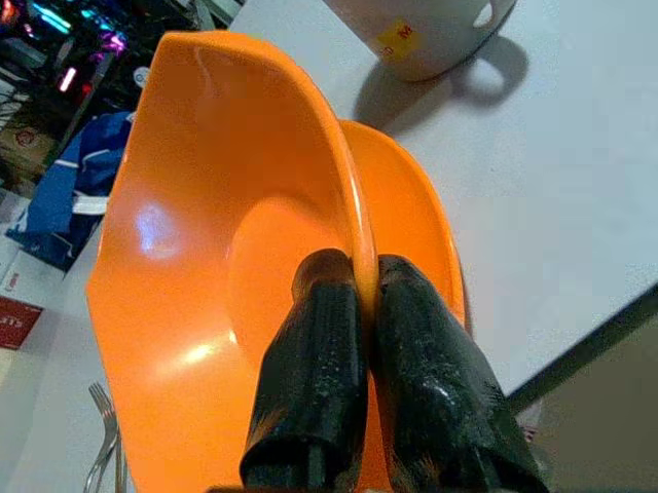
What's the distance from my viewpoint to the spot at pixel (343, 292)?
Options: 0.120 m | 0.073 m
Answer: 0.073 m
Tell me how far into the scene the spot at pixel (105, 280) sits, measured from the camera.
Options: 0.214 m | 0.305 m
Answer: 0.214 m
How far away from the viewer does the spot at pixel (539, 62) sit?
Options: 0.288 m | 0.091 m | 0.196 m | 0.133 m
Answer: 0.196 m
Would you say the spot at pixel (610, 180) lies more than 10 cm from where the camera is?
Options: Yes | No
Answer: Yes
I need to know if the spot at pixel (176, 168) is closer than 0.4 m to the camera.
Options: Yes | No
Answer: Yes
